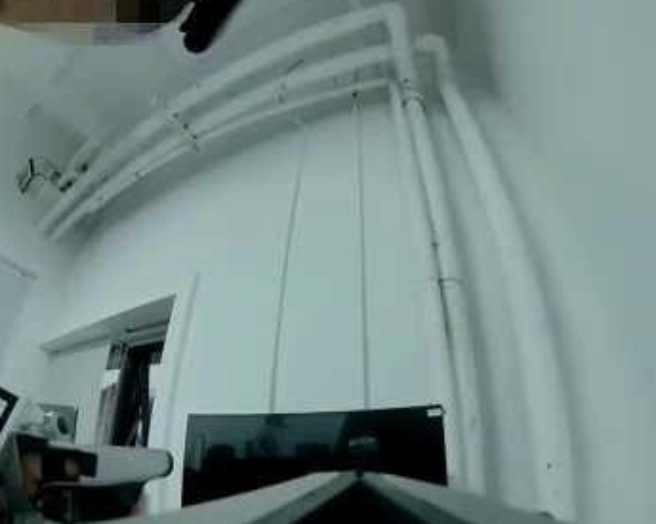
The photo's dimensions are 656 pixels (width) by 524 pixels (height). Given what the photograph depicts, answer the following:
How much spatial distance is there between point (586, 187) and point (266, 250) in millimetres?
1092

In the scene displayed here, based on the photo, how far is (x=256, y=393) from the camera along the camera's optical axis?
2.770 feet

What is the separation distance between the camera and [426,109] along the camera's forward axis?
4.322 feet

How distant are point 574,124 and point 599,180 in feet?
0.605

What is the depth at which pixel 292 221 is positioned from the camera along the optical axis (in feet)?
3.961

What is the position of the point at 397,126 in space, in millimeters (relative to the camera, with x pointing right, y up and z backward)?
(270, 567, -1174)

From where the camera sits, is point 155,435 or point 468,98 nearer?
point 155,435

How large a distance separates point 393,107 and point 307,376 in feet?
3.884

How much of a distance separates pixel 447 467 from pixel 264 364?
674 millimetres

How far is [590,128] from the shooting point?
54.3 cm

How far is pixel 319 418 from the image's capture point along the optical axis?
0.487 meters

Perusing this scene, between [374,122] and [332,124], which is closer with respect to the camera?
[374,122]

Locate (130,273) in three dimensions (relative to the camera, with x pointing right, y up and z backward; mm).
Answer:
(-1181, -17, -1626)

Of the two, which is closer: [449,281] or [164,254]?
[449,281]

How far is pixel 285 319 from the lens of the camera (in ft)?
3.130

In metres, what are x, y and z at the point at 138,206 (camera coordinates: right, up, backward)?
(-1.456, 0.479, -2.142)

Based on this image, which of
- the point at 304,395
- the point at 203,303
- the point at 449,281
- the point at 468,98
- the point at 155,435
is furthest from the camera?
the point at 468,98

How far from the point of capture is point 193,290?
1.240 m

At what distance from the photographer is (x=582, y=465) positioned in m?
0.363

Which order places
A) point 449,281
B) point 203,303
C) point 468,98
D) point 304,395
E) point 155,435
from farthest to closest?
point 468,98 > point 203,303 > point 155,435 > point 304,395 > point 449,281

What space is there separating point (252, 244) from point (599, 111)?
1.213 metres

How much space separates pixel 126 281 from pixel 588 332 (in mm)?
2131

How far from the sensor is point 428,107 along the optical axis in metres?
1.328
